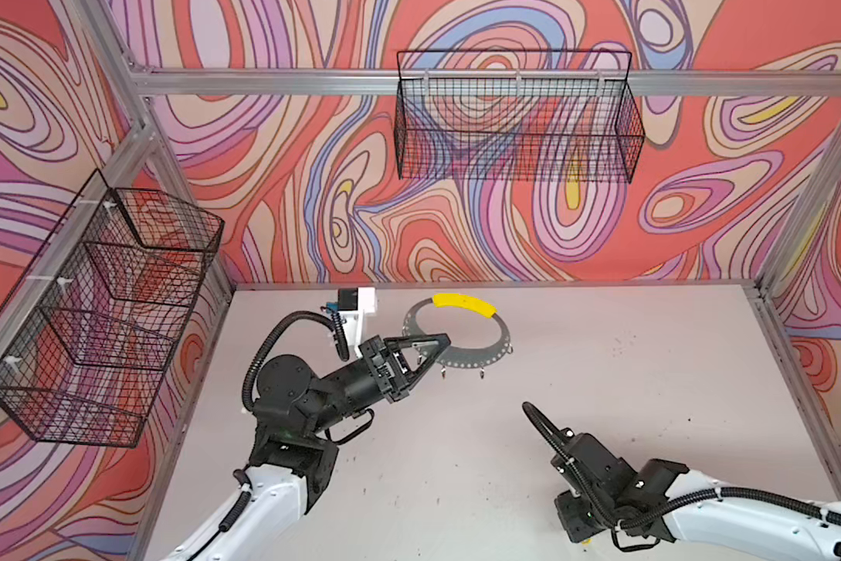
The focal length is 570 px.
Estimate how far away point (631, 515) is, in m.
0.621
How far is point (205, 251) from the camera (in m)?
0.825
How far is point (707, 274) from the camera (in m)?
1.287
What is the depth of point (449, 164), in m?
1.071
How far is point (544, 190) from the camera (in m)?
1.120
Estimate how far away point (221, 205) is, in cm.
111.9
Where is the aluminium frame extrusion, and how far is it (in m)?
(137, 154), 0.898 m
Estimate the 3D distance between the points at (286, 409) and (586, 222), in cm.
79.9
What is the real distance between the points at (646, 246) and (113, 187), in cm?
97.7
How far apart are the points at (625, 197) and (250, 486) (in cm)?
88.7
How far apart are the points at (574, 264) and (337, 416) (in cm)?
74.0
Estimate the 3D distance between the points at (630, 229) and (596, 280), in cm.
14.6
